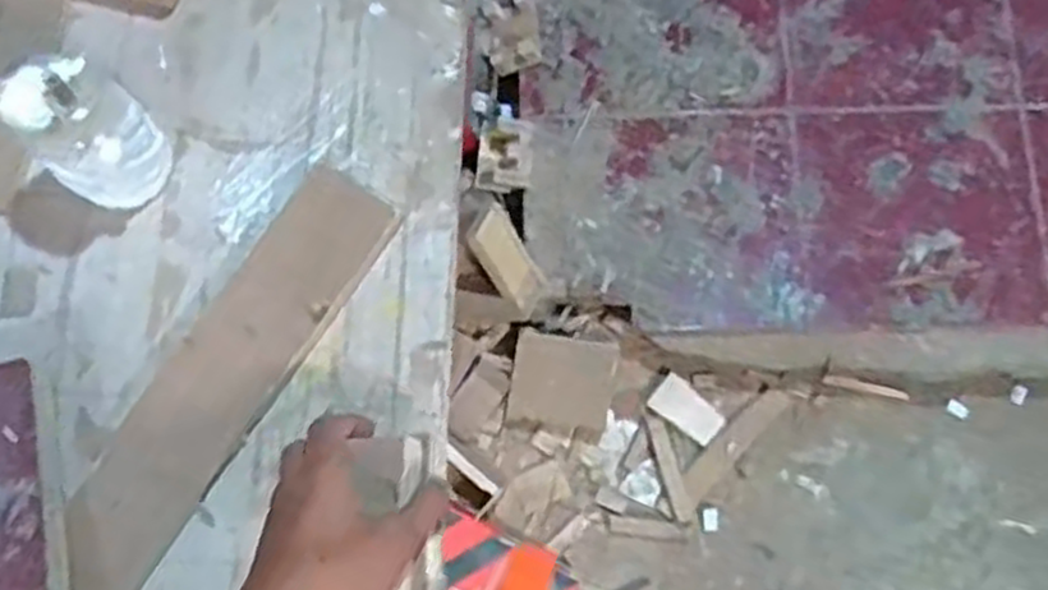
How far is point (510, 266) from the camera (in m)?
1.16
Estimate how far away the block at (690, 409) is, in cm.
125.6
